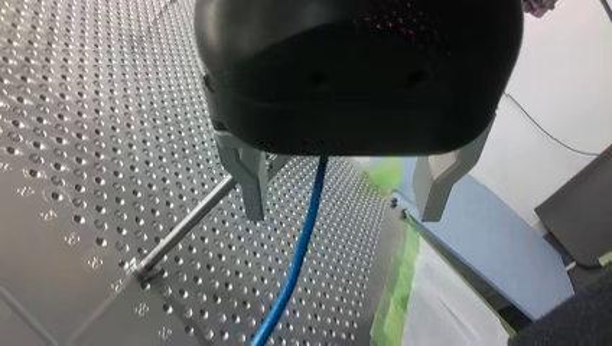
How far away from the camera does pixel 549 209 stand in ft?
4.619

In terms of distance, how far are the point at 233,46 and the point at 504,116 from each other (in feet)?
4.934

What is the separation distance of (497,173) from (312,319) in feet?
4.118

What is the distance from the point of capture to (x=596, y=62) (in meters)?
1.323

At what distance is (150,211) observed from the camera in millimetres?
333

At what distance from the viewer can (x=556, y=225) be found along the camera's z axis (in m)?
1.353

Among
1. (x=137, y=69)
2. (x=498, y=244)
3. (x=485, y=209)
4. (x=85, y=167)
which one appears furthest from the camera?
(x=485, y=209)

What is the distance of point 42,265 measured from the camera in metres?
0.240

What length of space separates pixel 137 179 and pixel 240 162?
0.777ft

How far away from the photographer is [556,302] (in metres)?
1.032

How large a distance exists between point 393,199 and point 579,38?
0.905 meters

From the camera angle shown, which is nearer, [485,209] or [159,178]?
[159,178]

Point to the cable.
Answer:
(299, 245)

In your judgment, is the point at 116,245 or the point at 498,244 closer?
the point at 116,245

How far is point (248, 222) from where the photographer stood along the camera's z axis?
16.69 inches

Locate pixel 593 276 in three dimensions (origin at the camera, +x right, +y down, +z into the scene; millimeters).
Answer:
(752, 238, 1168)

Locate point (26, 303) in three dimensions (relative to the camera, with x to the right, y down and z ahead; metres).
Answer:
(-0.142, 0.058, 0.220)

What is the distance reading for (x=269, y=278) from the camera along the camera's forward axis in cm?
38.4
